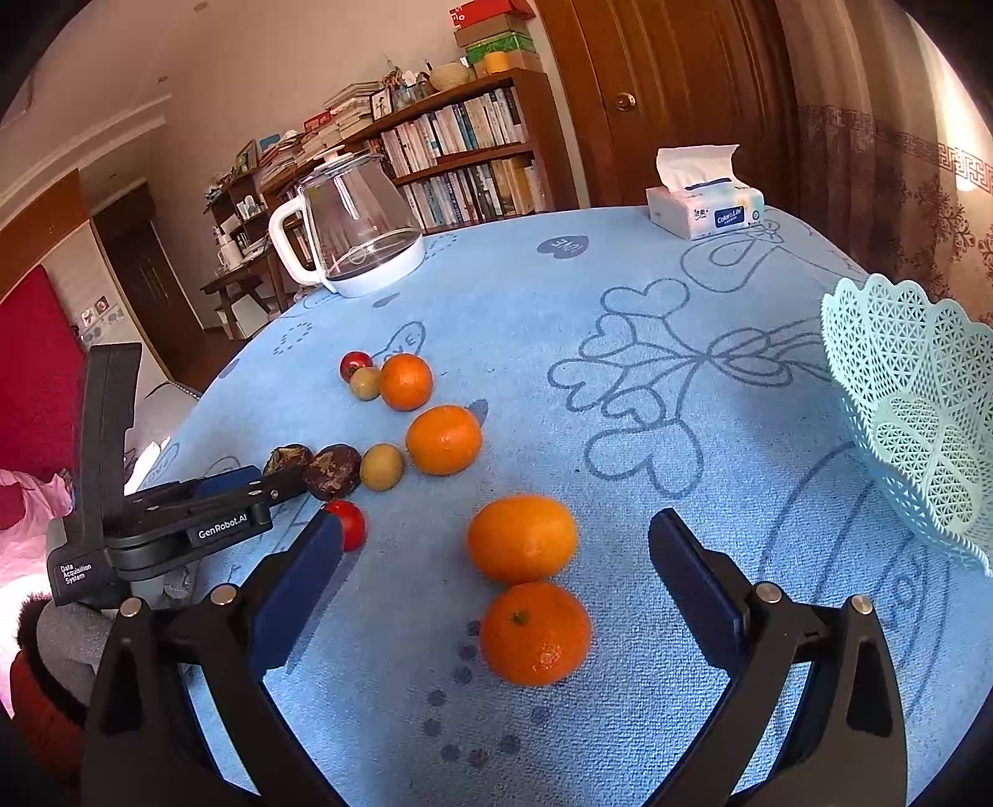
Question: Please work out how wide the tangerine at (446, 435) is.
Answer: 0.042 m

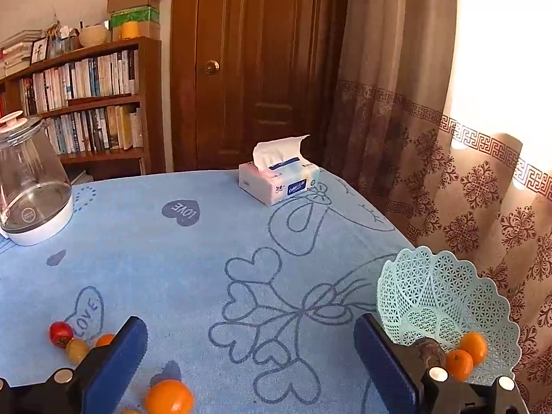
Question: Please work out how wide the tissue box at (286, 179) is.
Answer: 0.065 m

